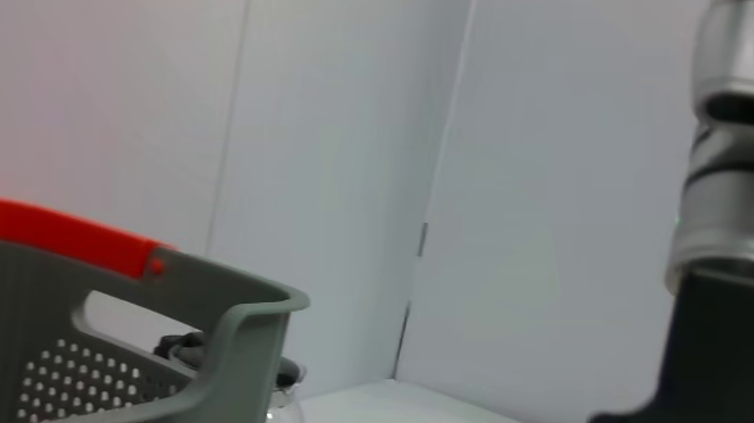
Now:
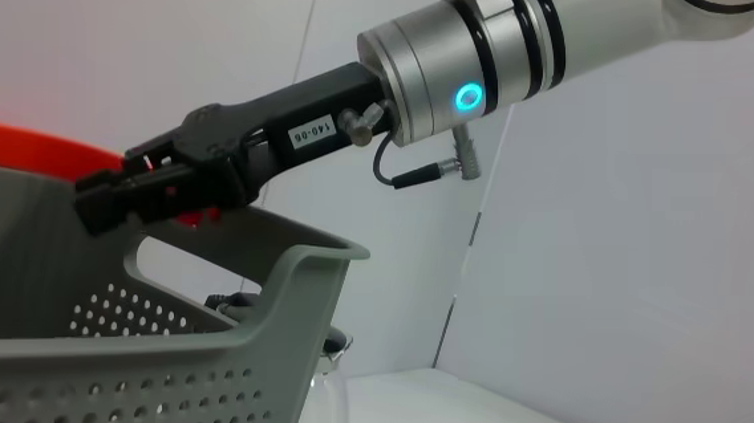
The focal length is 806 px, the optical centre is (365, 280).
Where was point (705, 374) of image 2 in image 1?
[650, 364]
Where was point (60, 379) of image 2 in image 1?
out of view
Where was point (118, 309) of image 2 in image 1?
[71, 364]
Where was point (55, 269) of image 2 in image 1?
[5, 329]
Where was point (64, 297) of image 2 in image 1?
[16, 355]
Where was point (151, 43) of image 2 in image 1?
[85, 96]
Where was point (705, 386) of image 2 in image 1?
[651, 376]
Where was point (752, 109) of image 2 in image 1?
[675, 108]
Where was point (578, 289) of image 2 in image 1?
[525, 291]
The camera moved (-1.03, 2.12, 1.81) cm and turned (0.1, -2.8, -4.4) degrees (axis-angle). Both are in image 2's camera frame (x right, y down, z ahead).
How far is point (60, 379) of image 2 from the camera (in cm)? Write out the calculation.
In image 1: out of view, so can't triangulate
Depth by eye ≈ 24.6 cm
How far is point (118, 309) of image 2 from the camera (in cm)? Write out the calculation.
In image 1: (71, 364)
Lens distortion: small
Corrected for the turn = (71, 364) rotated by (-0.1, 2.8, 4.4) degrees = (109, 343)
Parallax in y = 343 - 309 = 34 px
Pixels from centre = 343 - 280 = 63 px
Depth = (focal length * move down - pixels from centre * move ahead) / parallax = (806 * 2.12 - 63 * 1.81) / 34 = (1708.72 - 114.03) / 34 = 1594.69 / 34 = 46.9 cm
